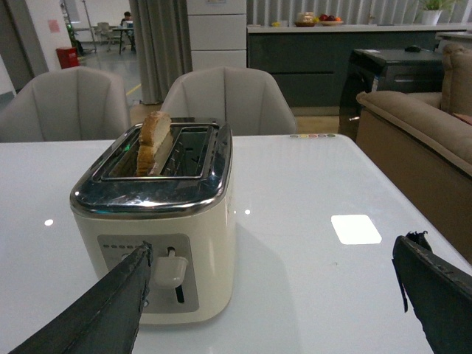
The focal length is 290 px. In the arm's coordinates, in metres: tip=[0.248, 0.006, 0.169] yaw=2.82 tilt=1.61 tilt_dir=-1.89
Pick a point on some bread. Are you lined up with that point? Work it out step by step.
Bread: at (153, 141)
Spot straight below the gripper: below the picture
Error right in the picture ~ -0.105 m
Error up in the picture ~ 0.232 m
Picture right, in the arm's axes = (cos(yaw), sin(yaw)) = (cos(2.82), sin(2.82)) = (-0.949, 0.316)
Picture up, in the arm's axes = (-sin(yaw), cos(yaw)) = (-0.316, -0.949)
Move = error right * picture right + error up * picture up = -0.105 * (-0.949, 0.316) + 0.232 * (-0.316, -0.949) = (0.026, -0.253) m
Goal = tip + move = (0.248, 0.006) + (0.026, -0.253) = (0.274, -0.247) m
Distance to move = sqrt(0.026**2 + (-0.253)**2) = 0.254 m
Lined up (within 0.02 m)? 0.254 >= 0.02, so no
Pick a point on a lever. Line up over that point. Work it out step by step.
Lever: at (171, 269)
Spot straight below the gripper: below the picture
Error right in the picture ~ -0.068 m
Error up in the picture ~ 0.110 m
Picture right, in the arm's axes = (cos(yaw), sin(yaw)) = (cos(2.82), sin(2.82)) = (-0.949, 0.316)
Picture up, in the arm's axes = (-sin(yaw), cos(yaw)) = (-0.316, -0.949)
Move = error right * picture right + error up * picture up = -0.068 * (-0.949, 0.316) + 0.110 * (-0.316, -0.949) = (0.030, -0.126) m
Goal = tip + move = (0.248, 0.006) + (0.030, -0.126) = (0.278, -0.120) m
Distance to move = sqrt(0.030**2 + (-0.126)**2) = 0.130 m
Already lined up (within 0.02 m)? 0.130 >= 0.02, so no
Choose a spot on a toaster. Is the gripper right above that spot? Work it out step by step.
Toaster: at (158, 222)
Spot straight below the gripper: below the picture
Error right in the picture ~ -0.078 m
Error up in the picture ~ 0.128 m
Picture right, in the arm's axes = (cos(yaw), sin(yaw)) = (cos(2.82), sin(2.82)) = (-0.949, 0.316)
Picture up, in the arm's axes = (-sin(yaw), cos(yaw)) = (-0.316, -0.949)
Move = error right * picture right + error up * picture up = -0.078 * (-0.949, 0.316) + 0.128 * (-0.316, -0.949) = (0.034, -0.146) m
Goal = tip + move = (0.248, 0.006) + (0.034, -0.146) = (0.282, -0.140) m
Distance to move = sqrt(0.034**2 + (-0.146)**2) = 0.150 m
Lined up (within 0.02 m)? 0.150 >= 0.02, so no
